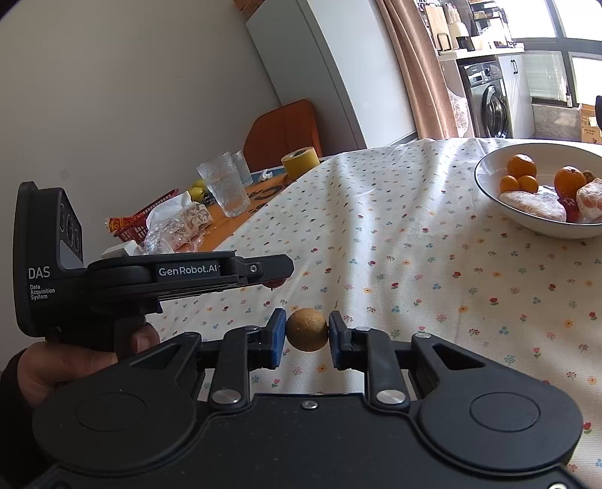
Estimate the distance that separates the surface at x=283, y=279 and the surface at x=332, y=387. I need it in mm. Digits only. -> 88
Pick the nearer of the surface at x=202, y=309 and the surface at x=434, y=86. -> surface at x=202, y=309
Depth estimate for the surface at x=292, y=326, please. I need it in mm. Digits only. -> 122
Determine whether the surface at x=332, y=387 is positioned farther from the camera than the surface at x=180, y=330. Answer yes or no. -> No.
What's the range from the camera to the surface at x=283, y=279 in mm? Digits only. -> 213
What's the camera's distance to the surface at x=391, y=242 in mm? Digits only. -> 294
